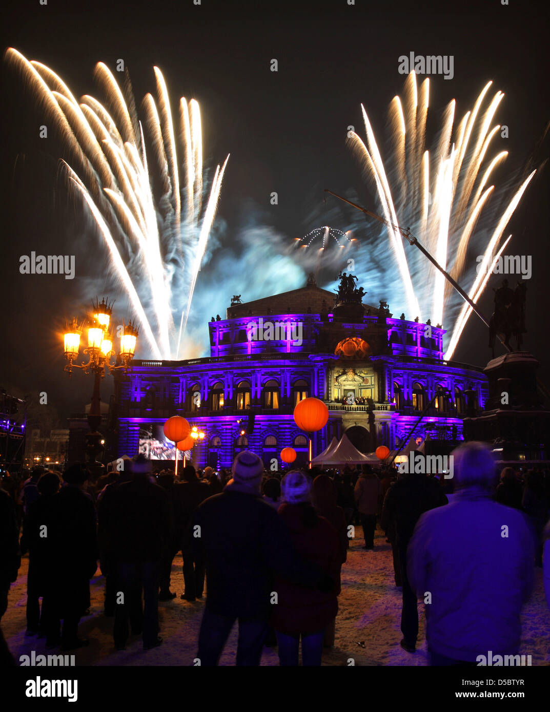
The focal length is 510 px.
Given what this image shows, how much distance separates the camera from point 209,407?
5628cm

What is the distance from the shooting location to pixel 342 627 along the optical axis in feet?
23.2

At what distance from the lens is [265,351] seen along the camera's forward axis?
203 feet

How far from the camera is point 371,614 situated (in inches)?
303

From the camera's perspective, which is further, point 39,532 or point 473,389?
point 473,389

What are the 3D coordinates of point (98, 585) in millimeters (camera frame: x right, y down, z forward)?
(-3454, 4491, 9883)

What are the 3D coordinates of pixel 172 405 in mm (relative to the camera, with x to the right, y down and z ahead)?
(-11820, 5791, 58625)

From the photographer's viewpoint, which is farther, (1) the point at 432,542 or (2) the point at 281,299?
(2) the point at 281,299

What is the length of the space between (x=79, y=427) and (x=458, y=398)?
43759 mm

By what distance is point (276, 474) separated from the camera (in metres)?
16.6

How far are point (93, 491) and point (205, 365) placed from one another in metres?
46.0

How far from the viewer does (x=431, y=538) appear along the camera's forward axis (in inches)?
130

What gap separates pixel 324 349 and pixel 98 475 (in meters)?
42.0

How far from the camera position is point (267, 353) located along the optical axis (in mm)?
54188

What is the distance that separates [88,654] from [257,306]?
69166mm

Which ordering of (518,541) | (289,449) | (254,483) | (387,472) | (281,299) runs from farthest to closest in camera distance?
(281,299) → (289,449) → (387,472) → (254,483) → (518,541)

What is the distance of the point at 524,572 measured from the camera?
3152 millimetres

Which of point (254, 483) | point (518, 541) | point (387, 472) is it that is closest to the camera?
point (518, 541)

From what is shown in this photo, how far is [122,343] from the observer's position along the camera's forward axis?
51.3ft

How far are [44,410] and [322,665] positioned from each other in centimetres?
8257

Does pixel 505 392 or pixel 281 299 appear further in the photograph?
pixel 281 299

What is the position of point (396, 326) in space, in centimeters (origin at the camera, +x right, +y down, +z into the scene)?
(1564, -386, 6512)

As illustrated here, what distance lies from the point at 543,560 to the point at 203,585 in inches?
296
